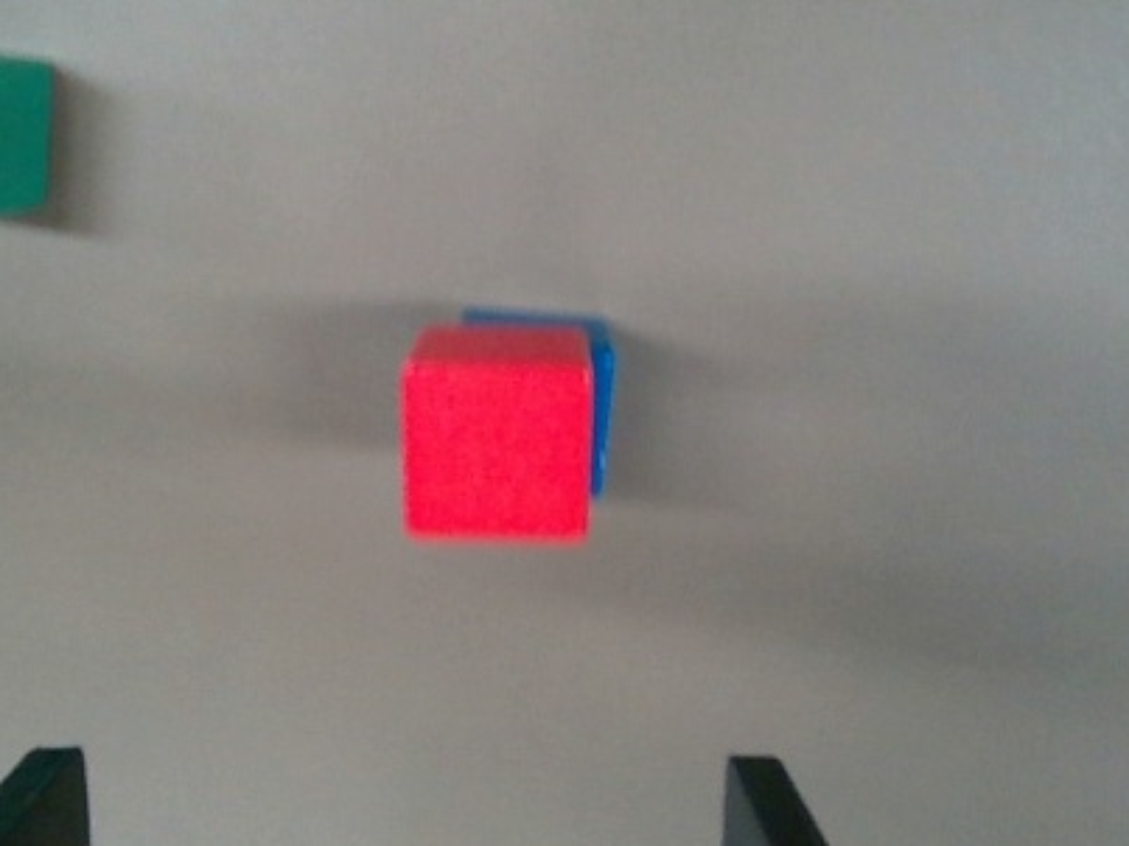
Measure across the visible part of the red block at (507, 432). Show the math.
True size ≈ 5.0 cm
Edges: (404, 432), (589, 432)
Apparent size = 589 - 404 = 185 px
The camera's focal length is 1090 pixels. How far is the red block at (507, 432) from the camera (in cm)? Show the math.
Distance = focal length · true size / apparent size = 1090 · 5.0 / 185 = 29.5 cm
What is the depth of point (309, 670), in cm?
41.9
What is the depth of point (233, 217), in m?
0.373
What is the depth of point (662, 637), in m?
0.405
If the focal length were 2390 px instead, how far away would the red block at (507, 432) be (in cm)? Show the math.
Distance = focal length · true size / apparent size = 2390 · 5.0 / 185 = 64.6 cm
